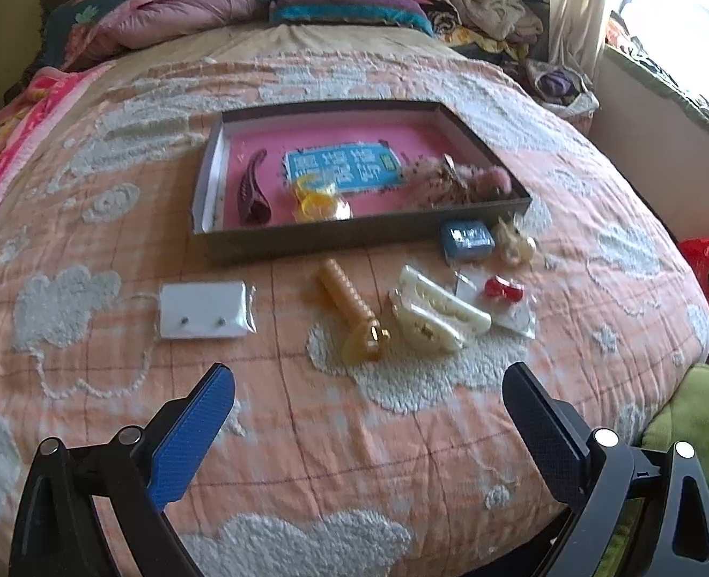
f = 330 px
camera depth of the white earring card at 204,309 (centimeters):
21.3
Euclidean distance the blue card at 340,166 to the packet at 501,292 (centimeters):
20.6
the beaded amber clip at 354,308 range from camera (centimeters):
22.2
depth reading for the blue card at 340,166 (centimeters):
33.3
